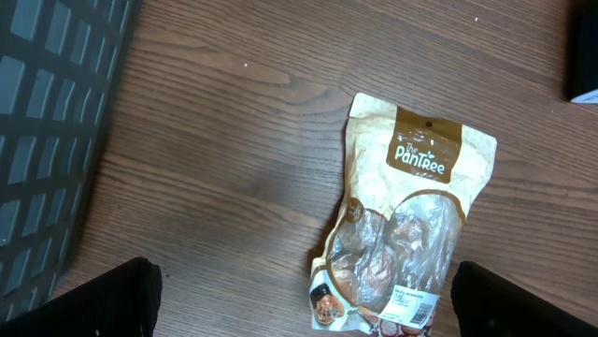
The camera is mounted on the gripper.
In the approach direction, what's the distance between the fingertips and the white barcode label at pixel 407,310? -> Approximately 0.124 m.
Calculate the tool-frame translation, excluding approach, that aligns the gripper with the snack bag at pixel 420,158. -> Right by 0.116 m; down by 0.047 m.
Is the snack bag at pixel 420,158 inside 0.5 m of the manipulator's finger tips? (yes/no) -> yes
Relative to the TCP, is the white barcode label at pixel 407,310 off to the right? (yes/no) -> yes
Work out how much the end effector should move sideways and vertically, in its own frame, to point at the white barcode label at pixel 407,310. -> Right by 0.101 m; down by 0.168 m.
